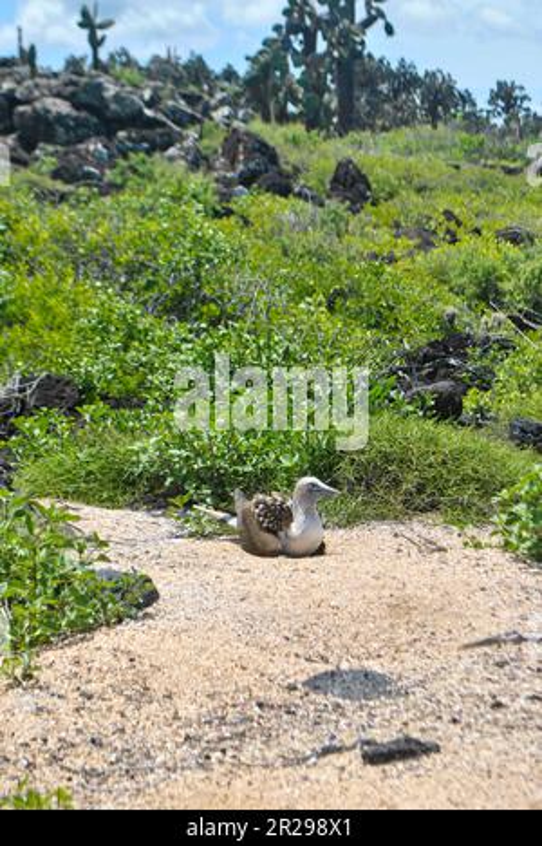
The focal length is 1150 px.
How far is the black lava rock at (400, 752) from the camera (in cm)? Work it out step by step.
Edges: (360, 755), (439, 745)
True size: about 18.9 cm
Size in pixels = sqrt((439 - 360)^2 + (755 - 745)^2) = 80 px
Depth = focal length * true size / size in pixels = 1150 * 18.9 / 80 = 271.7 cm
